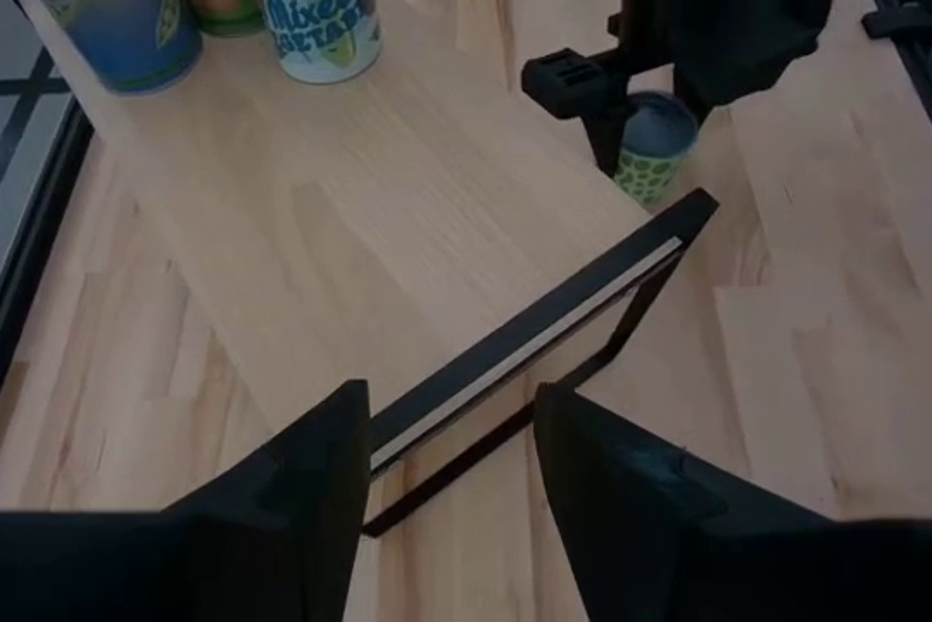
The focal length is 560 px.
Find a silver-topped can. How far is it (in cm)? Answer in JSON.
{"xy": [327, 33], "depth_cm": 29.2}
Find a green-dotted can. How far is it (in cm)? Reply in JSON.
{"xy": [660, 130], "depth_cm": 40.1}
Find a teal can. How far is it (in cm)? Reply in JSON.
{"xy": [135, 37], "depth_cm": 29.8}
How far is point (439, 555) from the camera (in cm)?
34.1
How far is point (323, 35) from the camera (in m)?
0.292
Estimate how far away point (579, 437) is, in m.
0.085
